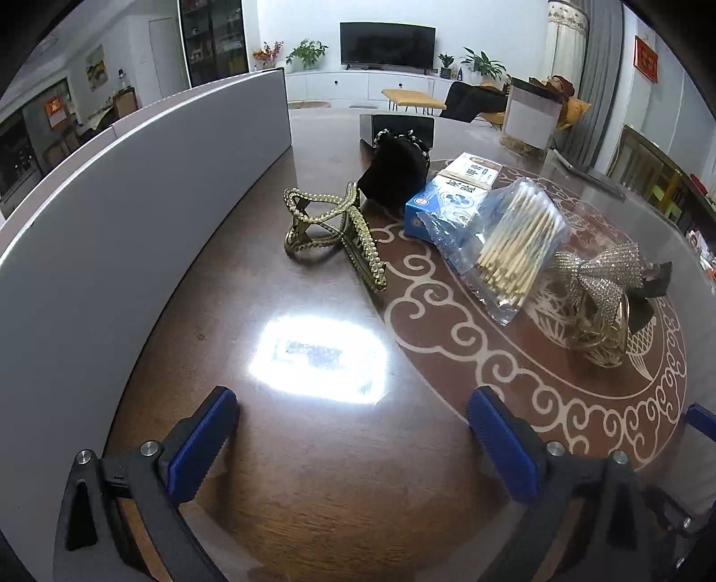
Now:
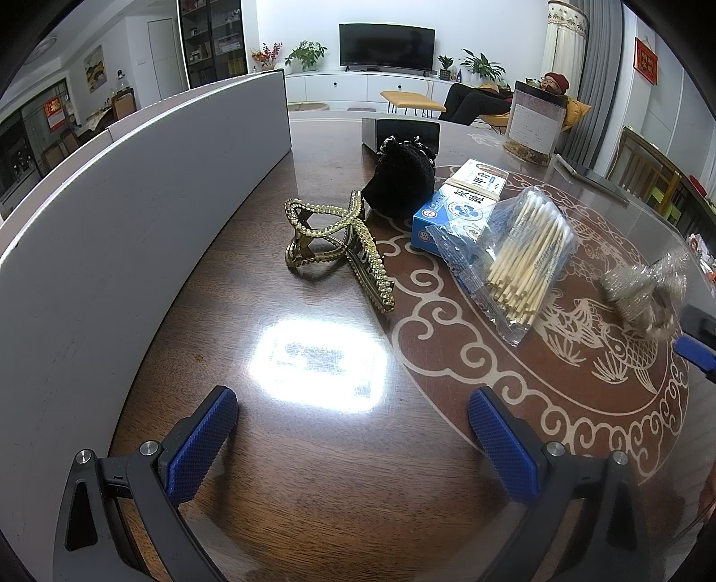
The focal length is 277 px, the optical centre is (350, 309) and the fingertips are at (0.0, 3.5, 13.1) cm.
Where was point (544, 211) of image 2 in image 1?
[535, 200]
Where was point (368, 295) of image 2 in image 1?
[362, 277]
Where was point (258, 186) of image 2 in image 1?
[259, 180]
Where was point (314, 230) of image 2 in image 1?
[311, 217]
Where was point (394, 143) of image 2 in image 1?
[388, 136]
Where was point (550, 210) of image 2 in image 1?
[542, 199]
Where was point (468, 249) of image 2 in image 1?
[458, 233]
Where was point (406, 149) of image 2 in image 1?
[399, 142]
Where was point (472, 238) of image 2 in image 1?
[462, 224]
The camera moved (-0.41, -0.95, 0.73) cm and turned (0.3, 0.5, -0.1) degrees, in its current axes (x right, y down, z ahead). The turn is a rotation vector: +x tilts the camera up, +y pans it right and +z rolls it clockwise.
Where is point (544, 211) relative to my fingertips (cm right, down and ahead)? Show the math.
Same point in image 1: (535, 200)
Lens distortion: too large to triangulate
Estimated depth ~ 16.3 cm
Right of the camera ~ 14.8 cm
Down from the camera ~ -7.5 cm
Offset = (right, down, depth) - fingertips = (14.8, -7.5, 16.3) - (0.0, 3.5, 13.1) = (14.8, -11.0, 3.2) cm
Between the fingers? no
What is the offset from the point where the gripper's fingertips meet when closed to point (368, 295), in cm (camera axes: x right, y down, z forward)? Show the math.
Same point in image 1: (362, 277)
Lens distortion: small
With the camera's turn undone = (362, 277) rotated by (-0.3, -0.5, 0.1) degrees = (360, 278)
Shift in y = 278 - 295 = -17 px
Pixels from centre = 278 - 309 = -31 px
Depth = (focal length * move down - pixels from centre * move ahead) / shift = (277 * (-0.95) - (-31) * 0.73) / (-17) = (-263.15 - (-22.63)) / (-17) = -240.52 / (-17) = 14.1 cm
Right of the camera = (x - centre x) * depth / focal length = (368 - 350) * 14.1 / 277 = 0.9 cm
Down from the camera = (y - centre y) * depth / focal length = (295 - 309) * 14.1 / 277 = -0.7 cm
Offset = (right, down, depth) - fingertips = (0.9, -0.7, 14.1) - (0.0, 3.5, 13.1) = (0.9, -4.2, 1.0) cm
Between the fingers? no
